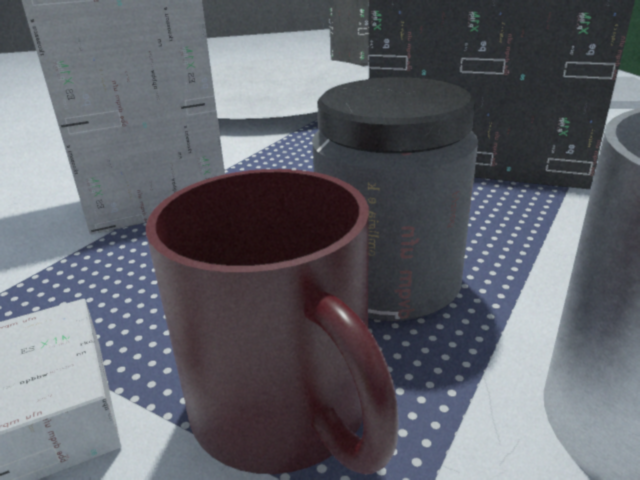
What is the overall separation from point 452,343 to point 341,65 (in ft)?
1.686

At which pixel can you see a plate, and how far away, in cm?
[277, 86], 65.6 cm

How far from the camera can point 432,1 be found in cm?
36.1

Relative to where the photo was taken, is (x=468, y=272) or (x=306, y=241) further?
(x=468, y=272)

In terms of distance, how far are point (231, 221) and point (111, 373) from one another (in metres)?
0.092

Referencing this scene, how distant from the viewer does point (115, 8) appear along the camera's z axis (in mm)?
302

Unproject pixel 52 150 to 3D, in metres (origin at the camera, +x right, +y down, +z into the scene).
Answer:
(-0.249, -0.083, 0.501)

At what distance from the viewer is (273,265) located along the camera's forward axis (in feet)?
0.500

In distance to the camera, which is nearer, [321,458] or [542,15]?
[321,458]

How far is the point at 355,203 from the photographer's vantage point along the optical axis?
18.9 cm

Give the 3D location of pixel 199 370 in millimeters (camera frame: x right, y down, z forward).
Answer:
(-40, 43, 177)

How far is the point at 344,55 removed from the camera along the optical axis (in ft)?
2.425

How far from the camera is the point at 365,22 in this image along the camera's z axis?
717 millimetres

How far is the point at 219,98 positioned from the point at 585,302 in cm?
52.0

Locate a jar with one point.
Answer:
[404,183]

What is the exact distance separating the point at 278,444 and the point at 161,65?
23.9 cm

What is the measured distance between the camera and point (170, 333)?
185 mm

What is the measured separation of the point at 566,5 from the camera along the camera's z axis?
0.335 m
